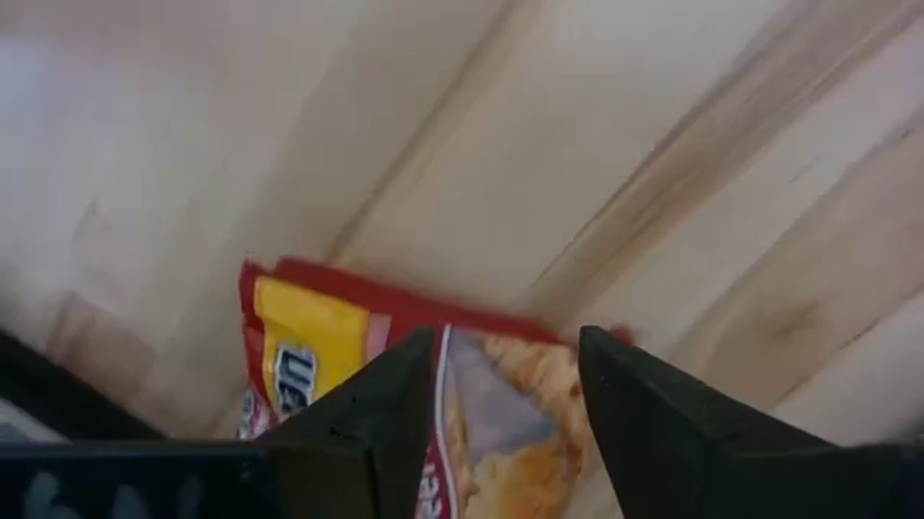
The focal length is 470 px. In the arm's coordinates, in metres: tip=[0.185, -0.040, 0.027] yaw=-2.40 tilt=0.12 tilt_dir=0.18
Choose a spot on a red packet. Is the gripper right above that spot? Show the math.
Red packet: pixel (491, 389)
Going straight down, the gripper lands at: (511, 284)
Error right in the picture ≈ -0.004 m
Error up in the picture ≈ -0.022 m
Picture right, in the arm's axes = (cos(yaw), sin(yaw)) = (cos(-2.40), sin(-2.40)) = (-0.737, -0.675)
Picture up, in the arm's axes = (-sin(yaw), cos(yaw)) = (0.675, -0.737)
Move = error right × picture right + error up × picture up = -0.004 × (-0.737, -0.675) + (-0.022) × (0.675, -0.737) = (-0.012, 0.019) m
New position = tip + move = (0.185, -0.040) + (-0.012, 0.019) = (0.173, -0.021) m
Length of the move = √((-0.012)² + 0.019²) = 0.022 m
Lined up (within 0.02 m)? 0.022 ≥ 0.02, so no
